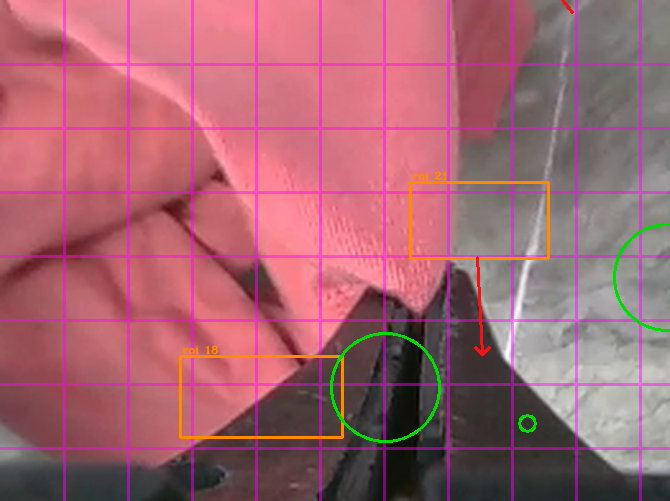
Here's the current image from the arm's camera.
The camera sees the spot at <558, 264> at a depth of 352 millimeters.
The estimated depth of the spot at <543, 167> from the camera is 354 millimeters.
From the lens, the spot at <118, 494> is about 36 millimeters away.
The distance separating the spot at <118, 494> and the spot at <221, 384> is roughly 318 millimeters.
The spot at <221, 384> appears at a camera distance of 350 millimeters.
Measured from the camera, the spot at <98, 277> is 358 millimeters away.
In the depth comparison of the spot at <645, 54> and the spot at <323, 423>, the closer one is the spot at <323, 423>.
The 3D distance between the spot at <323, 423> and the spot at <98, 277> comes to 279 millimeters.
